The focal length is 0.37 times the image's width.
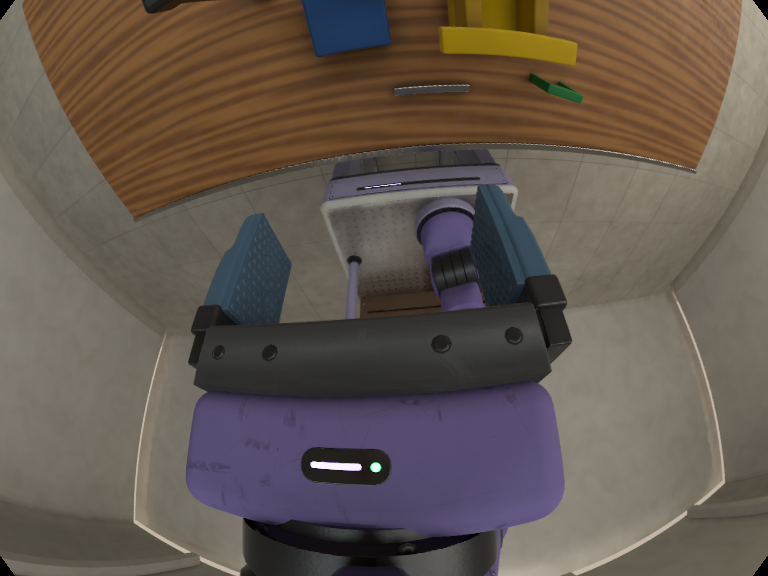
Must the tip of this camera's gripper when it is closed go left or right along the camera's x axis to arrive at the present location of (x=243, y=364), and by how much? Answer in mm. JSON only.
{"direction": "left", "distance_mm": 32}

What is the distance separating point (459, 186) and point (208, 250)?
234.6 centimetres

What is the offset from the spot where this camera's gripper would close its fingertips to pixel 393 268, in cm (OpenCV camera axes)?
(3.9, -4.0, 86.1)

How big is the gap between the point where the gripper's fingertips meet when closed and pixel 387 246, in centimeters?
77.6

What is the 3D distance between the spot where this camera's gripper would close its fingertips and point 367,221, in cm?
70.2

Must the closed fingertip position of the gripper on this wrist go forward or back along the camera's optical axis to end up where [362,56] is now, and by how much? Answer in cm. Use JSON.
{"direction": "forward", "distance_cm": 34.9}

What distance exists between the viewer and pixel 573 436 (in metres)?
2.287

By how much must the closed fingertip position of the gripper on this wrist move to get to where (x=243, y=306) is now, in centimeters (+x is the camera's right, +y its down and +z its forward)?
(-4.8, 3.5, -3.1)

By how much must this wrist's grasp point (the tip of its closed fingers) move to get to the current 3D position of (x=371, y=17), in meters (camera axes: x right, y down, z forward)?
(-0.019, -0.500, 0.242)

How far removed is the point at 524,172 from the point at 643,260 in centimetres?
228.6

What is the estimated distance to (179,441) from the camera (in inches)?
108.51

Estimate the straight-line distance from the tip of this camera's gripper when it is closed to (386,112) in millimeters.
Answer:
618

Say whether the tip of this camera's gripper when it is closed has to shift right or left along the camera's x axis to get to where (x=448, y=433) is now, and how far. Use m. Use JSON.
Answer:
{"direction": "right", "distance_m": 0.019}

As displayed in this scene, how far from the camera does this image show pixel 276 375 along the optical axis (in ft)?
0.209

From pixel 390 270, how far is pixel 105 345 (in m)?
3.974

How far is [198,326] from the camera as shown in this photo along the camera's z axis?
0.082 m

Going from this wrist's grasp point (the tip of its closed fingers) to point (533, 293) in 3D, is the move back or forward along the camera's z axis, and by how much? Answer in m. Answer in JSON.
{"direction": "back", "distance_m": 0.055}

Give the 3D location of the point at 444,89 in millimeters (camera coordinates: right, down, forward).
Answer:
(139, -455, 526)

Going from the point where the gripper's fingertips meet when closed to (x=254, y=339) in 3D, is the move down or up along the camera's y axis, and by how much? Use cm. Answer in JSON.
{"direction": "down", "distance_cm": 4.2}

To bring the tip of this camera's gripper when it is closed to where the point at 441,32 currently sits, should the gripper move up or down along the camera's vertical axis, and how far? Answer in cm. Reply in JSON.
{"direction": "up", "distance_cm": 38.4}
